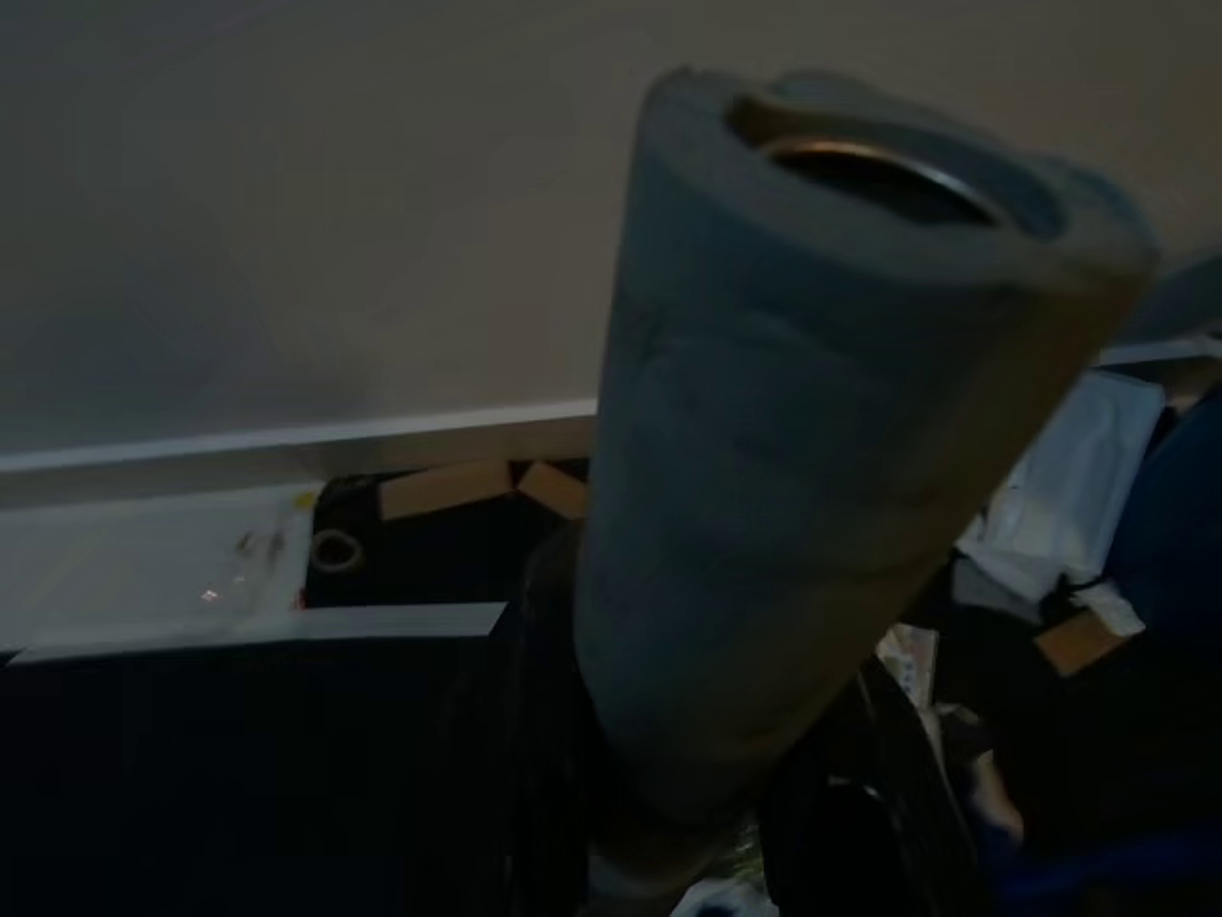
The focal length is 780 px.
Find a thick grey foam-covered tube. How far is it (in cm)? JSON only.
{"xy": [829, 373], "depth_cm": 5.0}
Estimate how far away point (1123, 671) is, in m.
0.59
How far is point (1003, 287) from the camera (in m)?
0.05
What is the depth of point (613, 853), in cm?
7.8
